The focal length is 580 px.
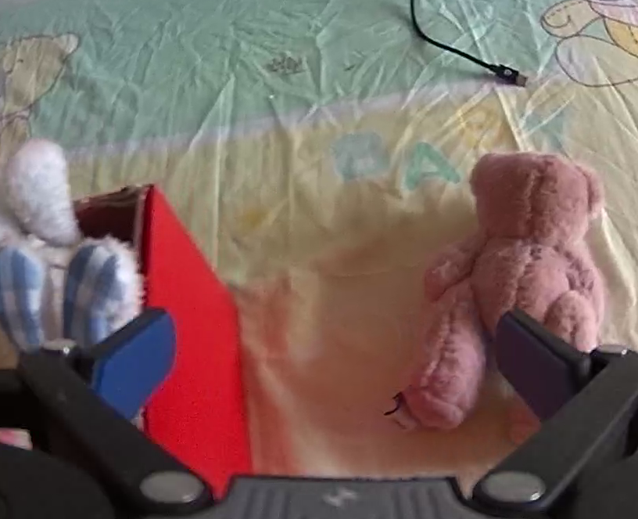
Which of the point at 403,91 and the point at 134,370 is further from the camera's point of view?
the point at 403,91

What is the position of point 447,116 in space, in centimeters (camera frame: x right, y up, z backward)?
(9.0, 9.9, -39.3)

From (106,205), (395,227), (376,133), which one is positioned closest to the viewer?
(106,205)

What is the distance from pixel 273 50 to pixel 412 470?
34.5 centimetres

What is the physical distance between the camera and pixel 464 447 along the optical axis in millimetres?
288

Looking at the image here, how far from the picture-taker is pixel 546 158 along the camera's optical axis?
0.29 metres

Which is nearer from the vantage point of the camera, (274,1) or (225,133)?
(225,133)

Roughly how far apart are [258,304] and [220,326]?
4.6 cm

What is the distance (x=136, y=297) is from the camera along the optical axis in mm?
190

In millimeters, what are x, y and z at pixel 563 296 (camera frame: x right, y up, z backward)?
(120, -21, -272)

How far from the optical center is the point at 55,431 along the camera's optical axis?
0.266 feet

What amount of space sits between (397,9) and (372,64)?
7.1 cm

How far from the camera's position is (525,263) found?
28.2 cm

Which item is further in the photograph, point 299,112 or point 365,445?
point 299,112

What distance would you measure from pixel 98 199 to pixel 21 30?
0.47m

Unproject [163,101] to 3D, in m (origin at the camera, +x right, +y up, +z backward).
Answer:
(-0.130, 0.128, -0.457)

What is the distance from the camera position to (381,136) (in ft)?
1.30

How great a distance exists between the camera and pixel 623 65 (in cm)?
38.5

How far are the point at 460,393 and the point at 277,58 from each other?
0.31 m

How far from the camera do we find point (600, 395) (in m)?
0.08

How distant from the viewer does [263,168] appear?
0.40 meters

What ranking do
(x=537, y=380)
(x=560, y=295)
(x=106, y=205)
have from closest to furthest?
1. (x=537, y=380)
2. (x=106, y=205)
3. (x=560, y=295)

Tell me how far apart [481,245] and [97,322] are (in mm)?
202
